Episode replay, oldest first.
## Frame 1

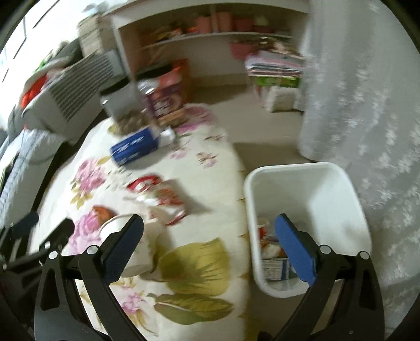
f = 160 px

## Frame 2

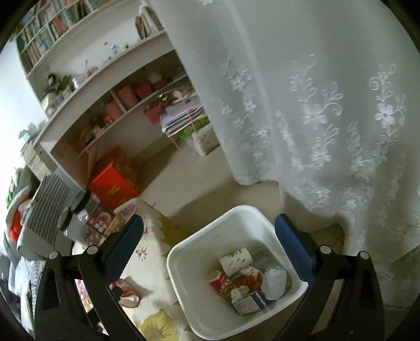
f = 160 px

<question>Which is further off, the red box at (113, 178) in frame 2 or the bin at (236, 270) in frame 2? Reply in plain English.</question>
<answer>The more distant is the red box.</answer>
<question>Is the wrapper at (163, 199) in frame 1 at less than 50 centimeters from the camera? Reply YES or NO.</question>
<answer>YES</answer>
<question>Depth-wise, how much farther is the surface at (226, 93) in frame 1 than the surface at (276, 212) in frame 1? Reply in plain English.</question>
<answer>The surface at (226, 93) in frame 1 is farther by 63.6 centimeters.</answer>
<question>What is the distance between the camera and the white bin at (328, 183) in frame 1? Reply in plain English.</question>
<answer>The depth is 29.0 centimeters.</answer>
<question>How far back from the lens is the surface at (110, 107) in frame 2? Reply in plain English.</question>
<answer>Around 83.4 centimeters.</answer>
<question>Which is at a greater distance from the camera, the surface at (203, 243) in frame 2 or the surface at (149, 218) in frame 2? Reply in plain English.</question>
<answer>The surface at (149, 218) in frame 2 sits farther back.</answer>
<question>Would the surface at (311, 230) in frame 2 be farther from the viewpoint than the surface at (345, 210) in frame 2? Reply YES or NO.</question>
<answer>YES</answer>
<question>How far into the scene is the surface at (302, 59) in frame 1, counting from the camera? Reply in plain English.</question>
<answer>Looks like 59.9 centimeters.</answer>
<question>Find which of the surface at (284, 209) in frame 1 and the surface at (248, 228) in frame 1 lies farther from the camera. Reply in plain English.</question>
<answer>The surface at (284, 209) in frame 1 is deeper.</answer>
